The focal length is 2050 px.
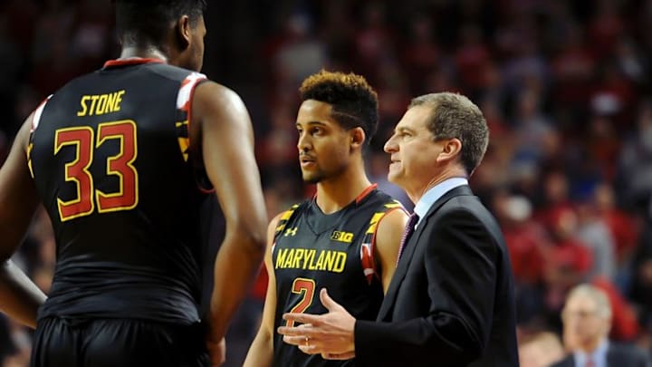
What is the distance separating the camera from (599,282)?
2083 cm

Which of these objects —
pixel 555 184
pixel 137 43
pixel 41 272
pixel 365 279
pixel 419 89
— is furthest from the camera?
pixel 419 89

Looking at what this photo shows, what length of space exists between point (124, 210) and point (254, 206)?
49 cm

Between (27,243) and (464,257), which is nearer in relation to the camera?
(464,257)

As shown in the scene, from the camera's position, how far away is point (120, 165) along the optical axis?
661cm

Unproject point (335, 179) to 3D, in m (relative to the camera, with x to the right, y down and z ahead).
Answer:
(0.05, -0.02, 9.70)

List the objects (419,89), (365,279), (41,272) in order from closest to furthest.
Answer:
(365,279) → (41,272) → (419,89)

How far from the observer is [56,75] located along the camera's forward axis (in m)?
29.3

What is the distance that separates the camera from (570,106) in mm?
28250

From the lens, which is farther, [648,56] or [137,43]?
[648,56]

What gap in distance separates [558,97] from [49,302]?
22455 mm

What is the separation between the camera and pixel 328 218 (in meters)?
9.66

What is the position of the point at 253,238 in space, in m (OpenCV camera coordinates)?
(-0.22, 0.17, 6.31)

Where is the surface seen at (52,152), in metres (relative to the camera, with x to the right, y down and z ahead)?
(-0.92, -0.10, 6.88)

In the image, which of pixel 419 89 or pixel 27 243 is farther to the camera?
pixel 419 89

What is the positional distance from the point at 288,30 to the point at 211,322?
81.3 feet

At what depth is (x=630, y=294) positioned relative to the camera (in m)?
23.3

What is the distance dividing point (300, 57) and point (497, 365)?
22834 millimetres

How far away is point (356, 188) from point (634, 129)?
1867 cm

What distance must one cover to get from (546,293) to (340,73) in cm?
1182

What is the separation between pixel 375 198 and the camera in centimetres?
964

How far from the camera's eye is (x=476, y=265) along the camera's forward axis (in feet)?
23.6

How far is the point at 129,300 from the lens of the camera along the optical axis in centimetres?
648
